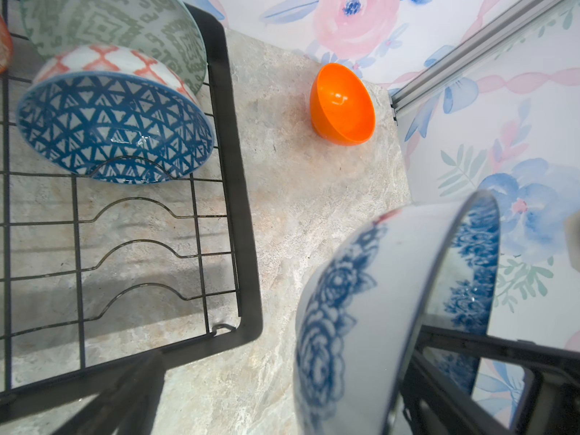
the way the grey-green bowl near 109,26 has to move sideways to be horizontally centred in the shot: right.
In image terms, the vertical direction the dark-blue geometric bowl near 113,128 must move to reach the grey-green bowl near 109,26 is up.
Horizontal move in the image needed to bring the dark-blue geometric bowl near 113,128 to the dish rack near 241,226: right.
The way the dish rack near 241,226 must go, vertically in the frame, to land at the dark-blue geometric bowl near 113,128 is up.
